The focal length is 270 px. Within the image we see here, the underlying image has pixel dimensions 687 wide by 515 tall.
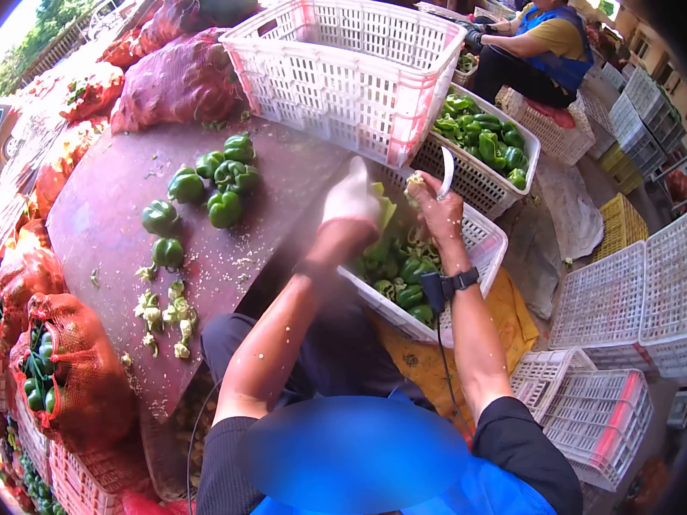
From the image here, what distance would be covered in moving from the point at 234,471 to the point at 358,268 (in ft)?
1.962

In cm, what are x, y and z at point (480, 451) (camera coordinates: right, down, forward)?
(18.8, 25.5, 24.5)

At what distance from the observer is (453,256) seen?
0.400m

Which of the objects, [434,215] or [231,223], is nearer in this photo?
[434,215]

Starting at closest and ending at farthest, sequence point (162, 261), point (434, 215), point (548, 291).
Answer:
point (434, 215) → point (162, 261) → point (548, 291)

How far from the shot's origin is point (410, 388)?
424 millimetres

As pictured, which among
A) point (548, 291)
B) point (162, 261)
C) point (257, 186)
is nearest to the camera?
point (162, 261)

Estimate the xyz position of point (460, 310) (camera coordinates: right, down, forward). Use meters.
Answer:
(0.190, 0.085, 0.392)

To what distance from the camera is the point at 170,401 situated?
468 mm

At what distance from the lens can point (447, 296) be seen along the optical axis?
397mm

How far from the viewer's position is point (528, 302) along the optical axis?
83.1 cm

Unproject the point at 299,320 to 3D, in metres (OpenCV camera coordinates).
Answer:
(-0.055, 0.079, 0.321)

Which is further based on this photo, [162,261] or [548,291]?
[548,291]

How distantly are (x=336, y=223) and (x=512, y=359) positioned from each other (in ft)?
2.725

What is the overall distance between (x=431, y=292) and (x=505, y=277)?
0.618 metres

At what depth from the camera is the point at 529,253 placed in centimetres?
87.1

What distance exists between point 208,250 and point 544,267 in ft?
3.838

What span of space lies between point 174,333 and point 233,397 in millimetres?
367

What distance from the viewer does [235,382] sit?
27.2 cm

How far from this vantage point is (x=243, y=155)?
60.3cm

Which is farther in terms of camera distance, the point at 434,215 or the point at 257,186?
the point at 257,186

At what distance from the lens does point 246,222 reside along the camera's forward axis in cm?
58.6

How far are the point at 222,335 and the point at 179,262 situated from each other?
0.258 meters
